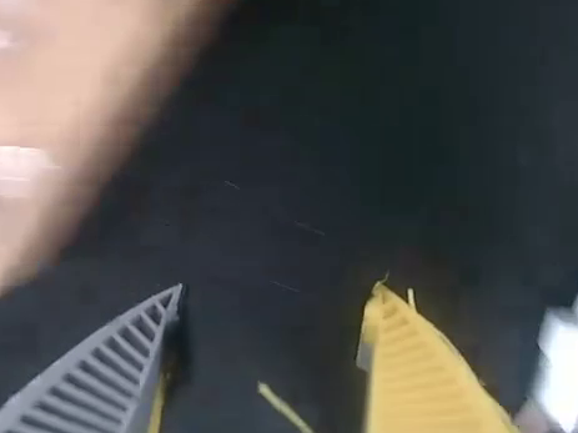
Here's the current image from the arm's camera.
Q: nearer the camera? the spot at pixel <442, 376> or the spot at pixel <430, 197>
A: the spot at pixel <442, 376>
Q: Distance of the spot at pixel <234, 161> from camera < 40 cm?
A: yes
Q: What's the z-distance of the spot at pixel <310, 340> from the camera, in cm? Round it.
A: about 26 cm
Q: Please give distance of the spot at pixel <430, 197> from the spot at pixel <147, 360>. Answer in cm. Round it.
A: about 18 cm
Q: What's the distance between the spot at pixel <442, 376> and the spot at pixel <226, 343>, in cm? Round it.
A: about 18 cm
